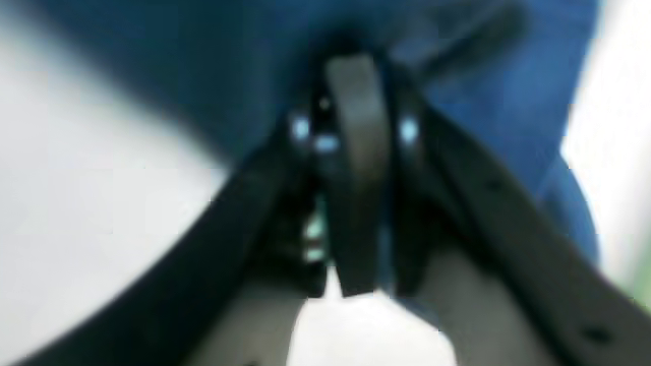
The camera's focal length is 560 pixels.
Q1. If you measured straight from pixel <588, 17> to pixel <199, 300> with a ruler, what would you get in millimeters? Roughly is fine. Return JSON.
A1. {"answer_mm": 224}

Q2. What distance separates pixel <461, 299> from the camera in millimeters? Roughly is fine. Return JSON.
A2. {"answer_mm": 83}

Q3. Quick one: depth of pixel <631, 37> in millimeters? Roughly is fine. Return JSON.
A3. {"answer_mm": 242}

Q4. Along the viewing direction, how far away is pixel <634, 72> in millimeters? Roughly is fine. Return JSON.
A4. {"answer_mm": 247}

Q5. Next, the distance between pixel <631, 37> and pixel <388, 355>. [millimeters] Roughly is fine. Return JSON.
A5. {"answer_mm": 180}

